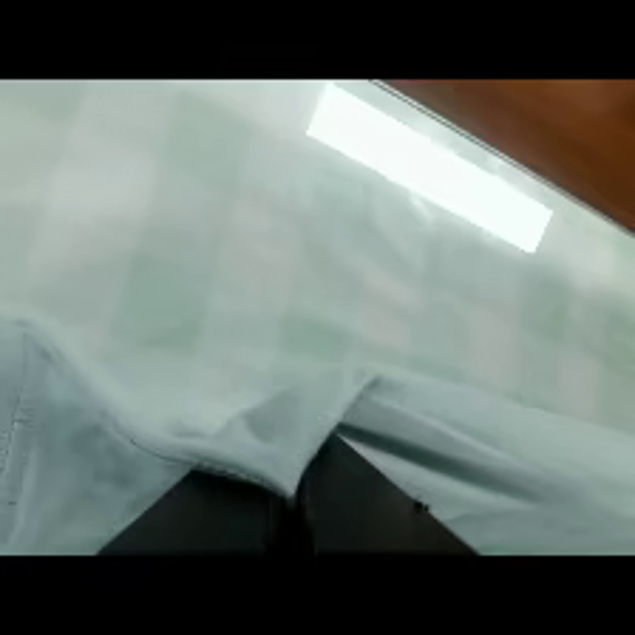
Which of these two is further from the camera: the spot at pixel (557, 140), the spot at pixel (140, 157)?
The spot at pixel (557, 140) is further.
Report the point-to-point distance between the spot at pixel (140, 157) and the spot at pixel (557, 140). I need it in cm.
Looks like 26.8cm.
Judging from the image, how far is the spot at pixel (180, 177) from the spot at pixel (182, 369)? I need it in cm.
Best guess: 8.6cm.
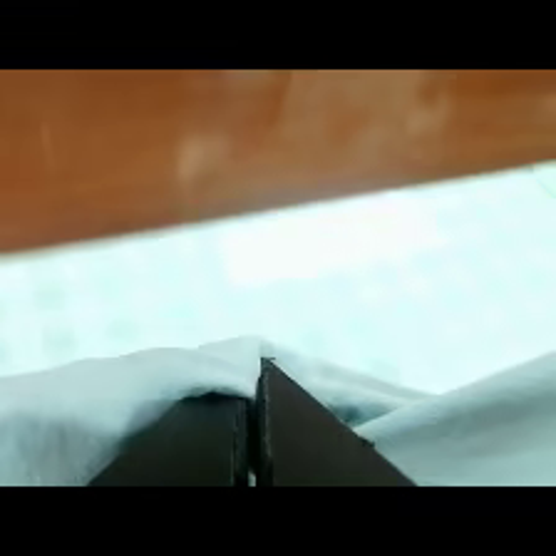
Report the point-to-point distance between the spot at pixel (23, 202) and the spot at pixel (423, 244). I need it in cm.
Looks like 57.5cm.
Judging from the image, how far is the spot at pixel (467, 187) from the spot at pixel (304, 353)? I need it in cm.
Best guess: 46.3cm.
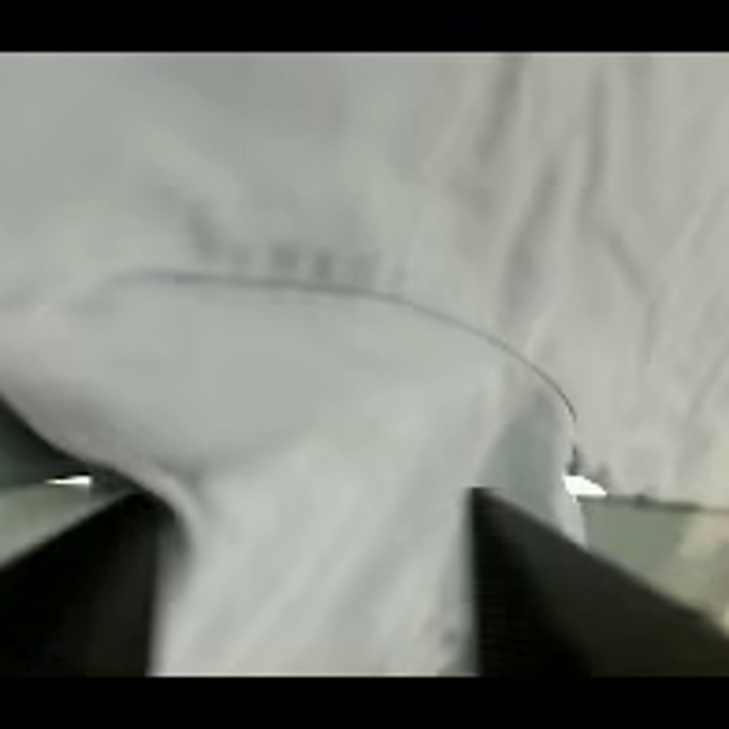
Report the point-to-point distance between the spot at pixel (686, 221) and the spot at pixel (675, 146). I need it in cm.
Looks like 3.1cm.
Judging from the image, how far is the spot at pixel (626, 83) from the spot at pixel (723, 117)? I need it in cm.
Best guess: 4.5cm.
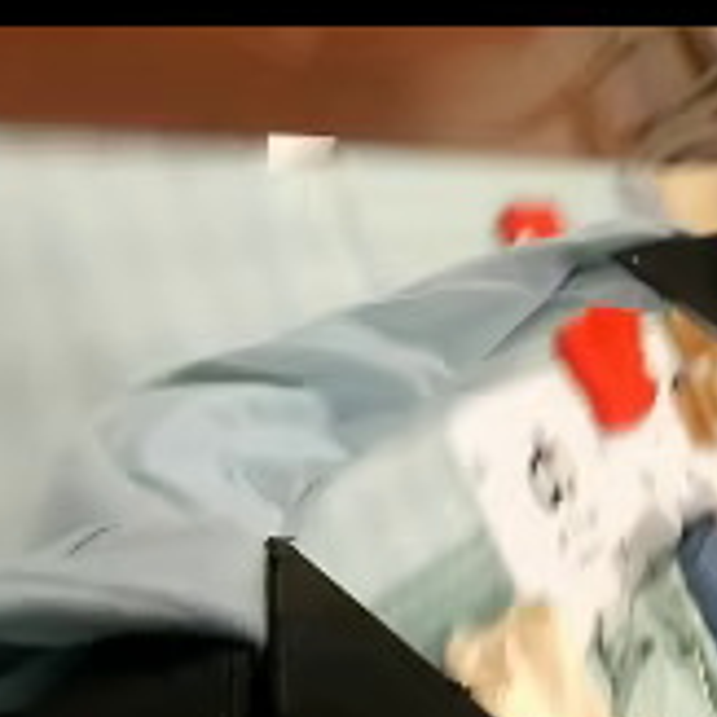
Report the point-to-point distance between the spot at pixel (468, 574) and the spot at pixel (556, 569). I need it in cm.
Looks like 14.8cm.
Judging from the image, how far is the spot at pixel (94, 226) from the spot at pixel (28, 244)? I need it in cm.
Best guess: 7.1cm.
